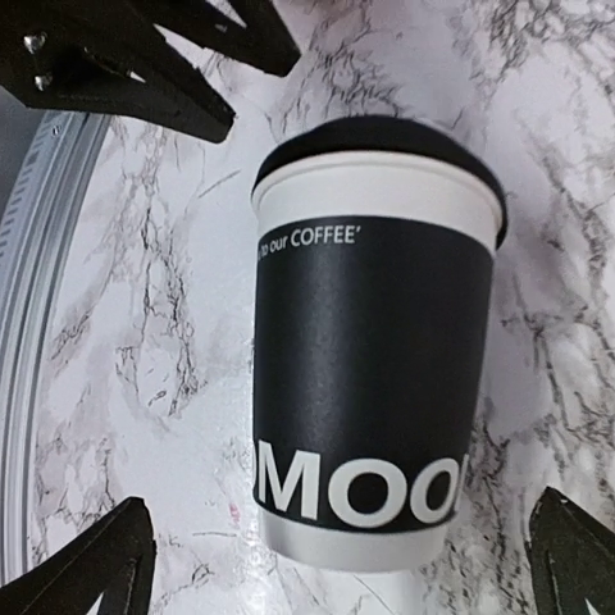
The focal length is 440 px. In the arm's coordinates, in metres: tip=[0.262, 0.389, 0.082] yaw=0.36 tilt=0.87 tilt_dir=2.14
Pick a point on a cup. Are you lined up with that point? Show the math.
Cup: pixel (381, 217)
Where the gripper would land if it went straight down: (351, 524)
Gap right in the picture ≈ 0.014 m
Gap up in the picture ≈ 0.073 m
Picture right, in the arm's axes = (cos(yaw), sin(yaw)) = (cos(0.36), sin(0.36)) = (0.936, 0.352)
Picture up, in the arm's axes = (-sin(yaw), cos(yaw)) = (-0.352, 0.936)
Move = gap right · picture right + gap up · picture up = 0.014 · (0.936, 0.352) + 0.073 · (-0.352, 0.936) = (-0.013, 0.073) m
Target = tip + move = (0.262, 0.389) + (-0.013, 0.073) = (0.249, 0.462) m
Distance to move = √((-0.013)² + 0.073²) = 0.074 m
Lined up (within 0.02 m)? 0.074 ≥ 0.02, so no
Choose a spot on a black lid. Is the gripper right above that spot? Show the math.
Black lid: pixel (378, 133)
Where the gripper would land if it went straight down: (351, 524)
Gap right in the picture ≈ 0.016 m
Gap up in the picture ≈ 0.097 m
Picture right, in the arm's axes = (cos(yaw), sin(yaw)) = (cos(0.36), sin(0.36)) = (0.936, 0.352)
Picture up, in the arm's axes = (-sin(yaw), cos(yaw)) = (-0.352, 0.936)
Move = gap right · picture right + gap up · picture up = 0.016 · (0.936, 0.352) + 0.097 · (-0.352, 0.936) = (-0.019, 0.096) m
Target = tip + move = (0.262, 0.389) + (-0.019, 0.096) = (0.243, 0.485) m
Distance to move = √((-0.019)² + 0.096²) = 0.098 m
Lined up (within 0.02 m)? 0.098 ≥ 0.02, so no
